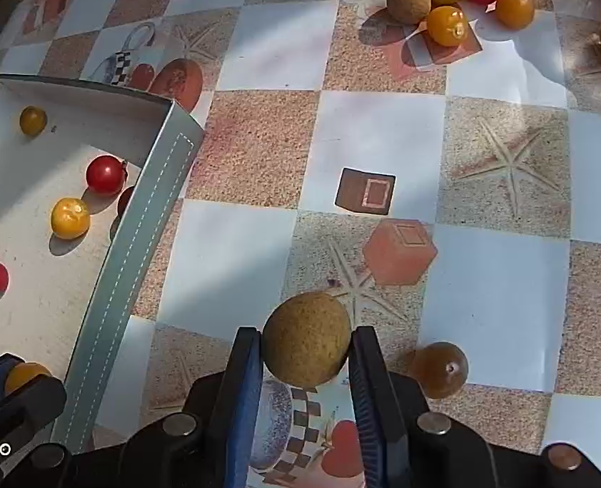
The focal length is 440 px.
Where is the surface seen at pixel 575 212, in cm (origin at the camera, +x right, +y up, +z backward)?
(12.4, 1.3, -16.9)

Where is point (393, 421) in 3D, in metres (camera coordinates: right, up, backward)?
(0.017, -0.033, -0.075)

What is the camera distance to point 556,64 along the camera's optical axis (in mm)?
186

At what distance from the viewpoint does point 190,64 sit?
25.1cm

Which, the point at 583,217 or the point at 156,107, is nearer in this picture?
the point at 583,217

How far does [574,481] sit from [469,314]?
12.6 cm

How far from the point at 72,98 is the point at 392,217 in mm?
224

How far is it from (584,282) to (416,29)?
0.16 meters

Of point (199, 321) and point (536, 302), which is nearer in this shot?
point (536, 302)

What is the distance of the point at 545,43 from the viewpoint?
0.623ft

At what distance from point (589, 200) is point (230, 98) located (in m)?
0.20

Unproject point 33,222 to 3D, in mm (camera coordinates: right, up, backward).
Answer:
(-180, 13, -256)

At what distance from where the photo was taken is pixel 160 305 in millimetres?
218

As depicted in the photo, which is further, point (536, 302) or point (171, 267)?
point (171, 267)

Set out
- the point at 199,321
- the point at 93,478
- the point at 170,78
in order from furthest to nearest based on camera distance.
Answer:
the point at 170,78
the point at 199,321
the point at 93,478

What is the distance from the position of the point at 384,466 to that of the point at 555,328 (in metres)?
0.13

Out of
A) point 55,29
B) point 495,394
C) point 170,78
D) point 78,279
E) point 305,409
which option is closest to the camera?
point 495,394

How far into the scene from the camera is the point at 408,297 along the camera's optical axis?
18.4 cm

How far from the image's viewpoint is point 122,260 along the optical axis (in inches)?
7.88

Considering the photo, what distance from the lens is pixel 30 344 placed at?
233 millimetres

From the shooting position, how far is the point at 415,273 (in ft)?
0.61

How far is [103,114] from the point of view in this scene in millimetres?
260

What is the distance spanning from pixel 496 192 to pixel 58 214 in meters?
0.23
